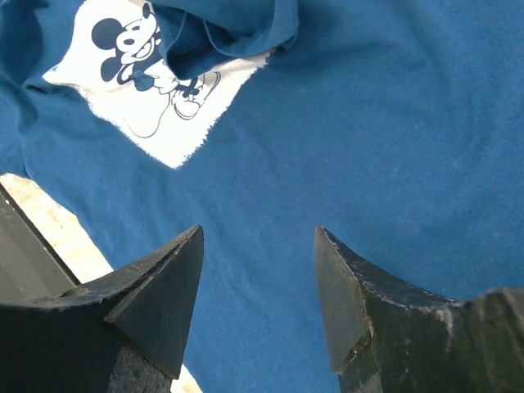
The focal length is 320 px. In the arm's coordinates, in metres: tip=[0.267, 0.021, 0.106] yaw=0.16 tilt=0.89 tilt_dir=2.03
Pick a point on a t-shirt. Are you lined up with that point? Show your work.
T-shirt: pixel (366, 122)
Going straight down, the gripper lands at: (308, 215)
Gap right in the picture ≈ 0.041 m
Gap up in the picture ≈ 0.064 m
Picture right, in the arm's axes = (cos(yaw), sin(yaw)) = (cos(0.16), sin(0.16)) = (0.987, 0.159)
Picture up, in the arm's axes = (-sin(yaw), cos(yaw)) = (-0.159, 0.987)
Move = gap right × picture right + gap up × picture up = 0.041 × (0.987, 0.159) + 0.064 × (-0.159, 0.987) = (0.030, 0.070) m
Target = tip + move = (0.267, 0.021) + (0.030, 0.070) = (0.297, 0.091) m
Distance to move = √(0.030² + 0.070²) = 0.076 m
Lined up (within 0.02 m)? 0.076 ≥ 0.02, so no
